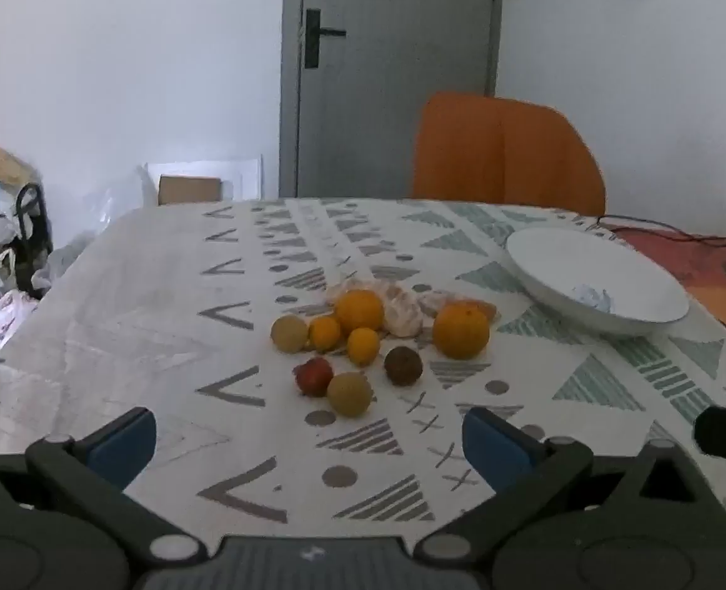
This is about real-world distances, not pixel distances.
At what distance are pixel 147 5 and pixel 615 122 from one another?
1.678 metres

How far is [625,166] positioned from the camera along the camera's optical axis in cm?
117.3

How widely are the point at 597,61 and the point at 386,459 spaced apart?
145.9 centimetres

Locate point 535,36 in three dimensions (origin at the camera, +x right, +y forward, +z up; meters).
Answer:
(0.681, 1.485, 0.973)

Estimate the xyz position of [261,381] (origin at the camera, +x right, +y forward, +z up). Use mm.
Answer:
(-67, 302, -58)

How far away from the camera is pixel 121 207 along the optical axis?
5.007ft

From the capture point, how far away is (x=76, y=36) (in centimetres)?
134.4

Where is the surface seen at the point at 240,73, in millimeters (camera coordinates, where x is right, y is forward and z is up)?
(-449, 1594, 853)

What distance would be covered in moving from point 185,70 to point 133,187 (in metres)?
0.497

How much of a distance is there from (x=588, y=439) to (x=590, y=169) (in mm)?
862

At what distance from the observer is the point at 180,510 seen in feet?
0.656

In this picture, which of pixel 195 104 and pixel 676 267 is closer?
pixel 676 267

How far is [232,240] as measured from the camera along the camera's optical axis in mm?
501

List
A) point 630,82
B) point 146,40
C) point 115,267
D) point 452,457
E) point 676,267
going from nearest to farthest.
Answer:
point 452,457 → point 115,267 → point 676,267 → point 630,82 → point 146,40

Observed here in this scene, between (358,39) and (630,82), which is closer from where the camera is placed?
(630,82)

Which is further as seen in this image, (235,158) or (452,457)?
(235,158)

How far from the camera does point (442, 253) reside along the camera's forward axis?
509mm

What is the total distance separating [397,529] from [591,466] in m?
0.151

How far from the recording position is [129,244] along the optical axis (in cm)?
47.9

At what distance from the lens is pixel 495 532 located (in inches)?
2.53

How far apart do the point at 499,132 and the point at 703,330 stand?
2.241ft

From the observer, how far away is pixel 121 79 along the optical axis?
1480 mm

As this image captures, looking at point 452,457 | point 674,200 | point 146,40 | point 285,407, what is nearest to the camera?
point 452,457
